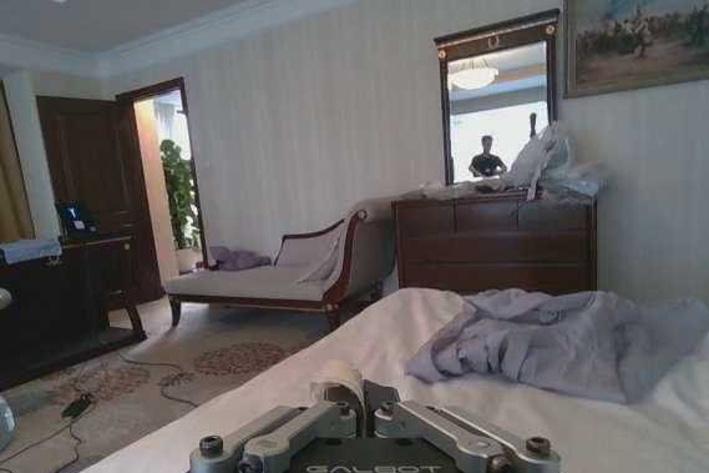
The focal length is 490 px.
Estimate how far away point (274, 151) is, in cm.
404.2
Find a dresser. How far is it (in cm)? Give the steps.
Position in the image: (467, 245)
Opposite edges: (396, 242), (596, 242)
Size in the image = 596 - 396 = 200 px
Physical size ≈ 113.0 cm
Distance = focal length * physical size / size in the image = 490 * 113.0 / 200 = 276.9 cm
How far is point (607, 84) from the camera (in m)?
2.807
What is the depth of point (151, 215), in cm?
506.3
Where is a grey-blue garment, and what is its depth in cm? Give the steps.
Position in the image: (590, 345)
Opposite edges: (435, 334), (689, 353)
Size in the image = sqrt((689 - 435)^2 + (353 - 334)^2) = 255 px
Physical size ≈ 50.0 cm
Distance = focal length * physical size / size in the image = 490 * 50.0 / 255 = 96.1 cm
